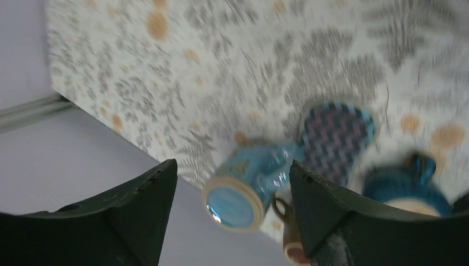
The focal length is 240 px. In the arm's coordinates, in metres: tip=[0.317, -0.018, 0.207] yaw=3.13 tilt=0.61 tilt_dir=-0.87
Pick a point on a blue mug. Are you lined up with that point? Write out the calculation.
Blue mug: at (399, 185)
Spot straight below the gripper: (296, 94)
Gap right in the image ≈ 0.132 m
Gap up in the image ≈ -0.078 m
Image right, in the arm's axes = (cos(yaw), sin(yaw)) = (cos(3.13), sin(3.13)) = (-1.000, 0.012)
Image up, in the arm's axes = (-sin(yaw), cos(yaw)) = (-0.012, -1.000)
Move = gap right × image right + gap up × image up = 0.132 × (-1.000, 0.012) + (-0.078) × (-0.012, -1.000) = (-0.131, 0.080) m
New position = tip + move = (0.317, -0.018) + (-0.131, 0.080) = (0.186, 0.062) m
Distance to move = √((-0.131)² + 0.080²) = 0.153 m
Lined up (within 0.02 m)? 0.153 ≥ 0.02, so no
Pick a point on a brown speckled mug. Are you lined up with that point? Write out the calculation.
Brown speckled mug: at (293, 252)
Spot straight below the gripper: (296, 94)
Gap right in the image ≈ 0.034 m
Gap up in the image ≈ -0.191 m
Image right, in the arm's axes = (cos(yaw), sin(yaw)) = (cos(3.13), sin(3.13)) = (-1.000, 0.012)
Image up, in the arm's axes = (-sin(yaw), cos(yaw)) = (-0.012, -1.000)
Move = gap right × image right + gap up × image up = 0.034 × (-1.000, 0.012) + (-0.191) × (-0.012, -1.000) = (-0.032, 0.191) m
New position = tip + move = (0.317, -0.018) + (-0.032, 0.191) = (0.285, 0.173) m
Distance to move = √((-0.032)² + 0.191²) = 0.194 m
Lined up (within 0.02 m)? 0.194 ≥ 0.02, so no
